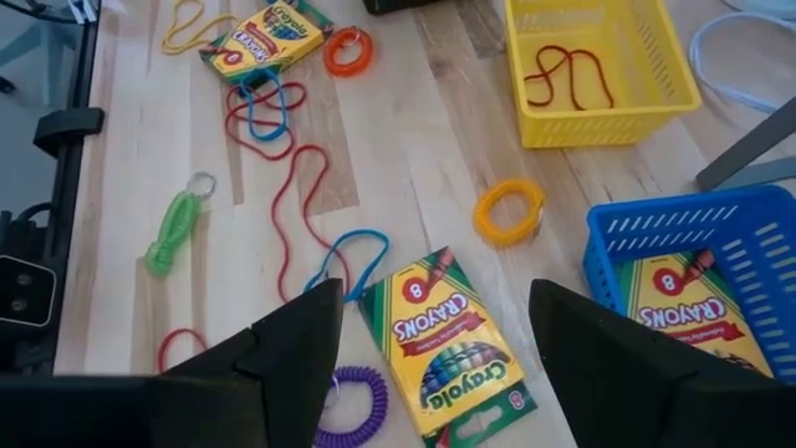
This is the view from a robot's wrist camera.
how far is the hand from the blue basket located at x=734, y=222 at the finger tips
approximately 9.4 inches
Calculate the tool-frame translation, excluding approach, that aligns the gripper with the crayola crayon box located at x=454, y=366.
right by 1.0 inches, down by 4.4 inches
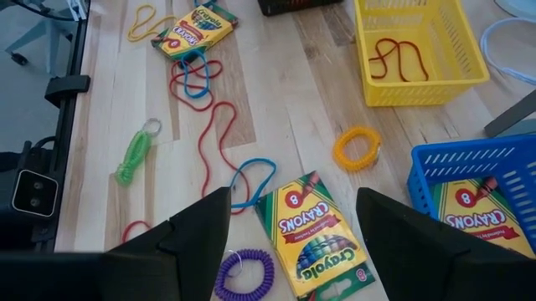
how far is the hand from the blue basket located at x=499, y=157 at the finger tips
approximately 9.5 inches
Calculate the tool-frame translation, excluding approach, that aligns the gripper with the yellow-and-green crayon box located at x=319, y=250.
right by 1.4 inches, down by 4.6 inches
